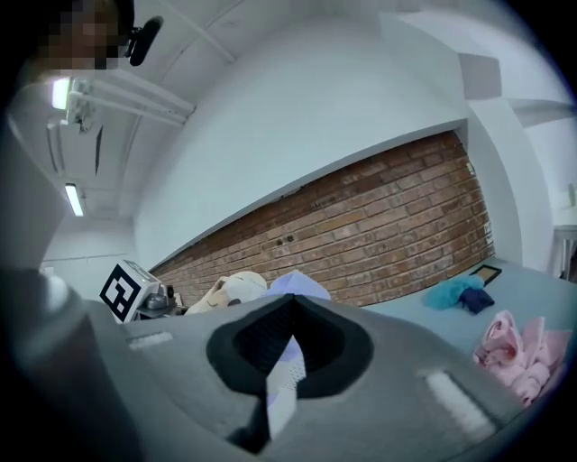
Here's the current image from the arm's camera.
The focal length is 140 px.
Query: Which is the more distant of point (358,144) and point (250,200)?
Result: Point (250,200), I'd say.
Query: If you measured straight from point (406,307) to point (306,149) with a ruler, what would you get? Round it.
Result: My estimate is 81cm.
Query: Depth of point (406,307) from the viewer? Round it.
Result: Depth: 42cm.
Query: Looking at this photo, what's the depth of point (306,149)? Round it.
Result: Looks like 54cm.
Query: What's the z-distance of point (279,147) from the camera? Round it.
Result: About 60cm from the camera.
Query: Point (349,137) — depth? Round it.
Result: That's 47cm.
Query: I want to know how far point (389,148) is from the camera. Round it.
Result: The camera is 47cm from point (389,148).
